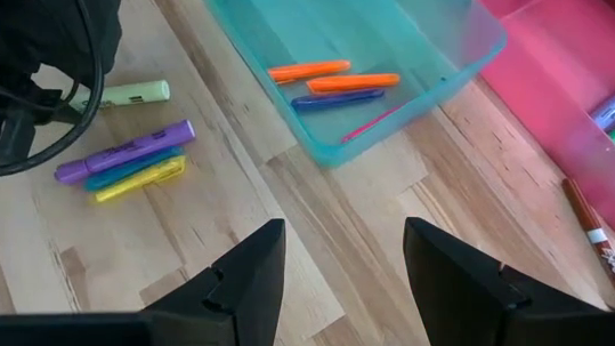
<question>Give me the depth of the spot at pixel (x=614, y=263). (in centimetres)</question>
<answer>28.8 cm</answer>
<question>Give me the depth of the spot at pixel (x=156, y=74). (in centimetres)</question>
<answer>36.4 cm</answer>
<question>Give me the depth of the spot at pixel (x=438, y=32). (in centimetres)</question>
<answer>36.3 cm</answer>
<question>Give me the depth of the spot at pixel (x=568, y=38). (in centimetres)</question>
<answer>36.5 cm</answer>
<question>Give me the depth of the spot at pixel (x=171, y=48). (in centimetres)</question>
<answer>37.4 cm</answer>
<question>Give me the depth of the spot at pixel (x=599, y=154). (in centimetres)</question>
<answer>27.6 cm</answer>
